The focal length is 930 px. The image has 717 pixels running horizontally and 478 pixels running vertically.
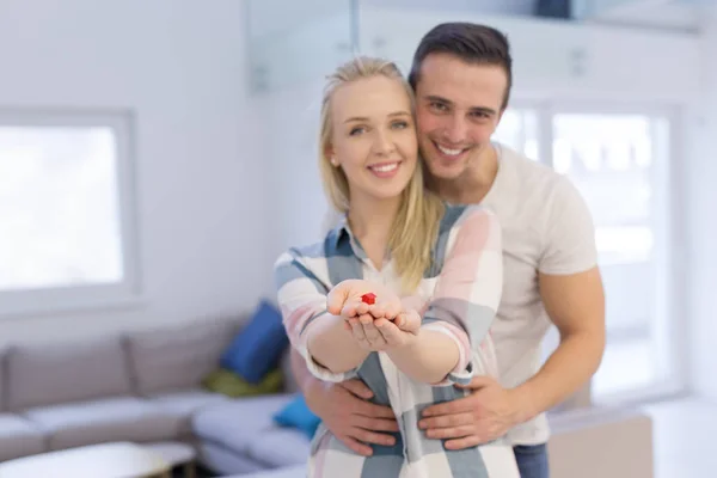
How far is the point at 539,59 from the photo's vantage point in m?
5.37

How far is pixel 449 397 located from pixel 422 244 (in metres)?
0.25

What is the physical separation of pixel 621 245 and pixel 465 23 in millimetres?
5083

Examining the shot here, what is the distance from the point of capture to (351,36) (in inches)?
177

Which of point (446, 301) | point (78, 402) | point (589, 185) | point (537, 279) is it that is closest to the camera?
point (446, 301)

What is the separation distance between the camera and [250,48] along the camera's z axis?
6.03m

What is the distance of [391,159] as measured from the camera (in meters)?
1.52

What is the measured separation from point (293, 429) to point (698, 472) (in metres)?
2.14

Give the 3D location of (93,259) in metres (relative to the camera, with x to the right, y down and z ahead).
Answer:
(-1.65, 0.13, 5.81)

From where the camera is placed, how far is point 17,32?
17.7 ft

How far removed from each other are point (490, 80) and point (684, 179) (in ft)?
17.6

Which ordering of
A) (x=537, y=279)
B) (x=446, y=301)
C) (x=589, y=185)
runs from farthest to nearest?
(x=589, y=185) → (x=537, y=279) → (x=446, y=301)

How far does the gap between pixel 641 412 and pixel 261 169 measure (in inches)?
149

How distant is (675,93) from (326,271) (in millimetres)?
5435

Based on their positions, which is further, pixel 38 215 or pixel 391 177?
pixel 38 215

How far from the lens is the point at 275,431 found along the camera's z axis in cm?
451

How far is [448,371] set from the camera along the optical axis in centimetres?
136

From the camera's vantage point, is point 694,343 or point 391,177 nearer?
point 391,177

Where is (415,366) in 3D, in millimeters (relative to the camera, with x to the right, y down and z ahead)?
(81, 181, 1320)

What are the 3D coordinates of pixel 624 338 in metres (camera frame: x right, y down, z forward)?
(1.89, 0.71, 6.61)

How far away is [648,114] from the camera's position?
654 centimetres

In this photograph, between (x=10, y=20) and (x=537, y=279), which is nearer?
(x=537, y=279)

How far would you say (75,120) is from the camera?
5676 millimetres
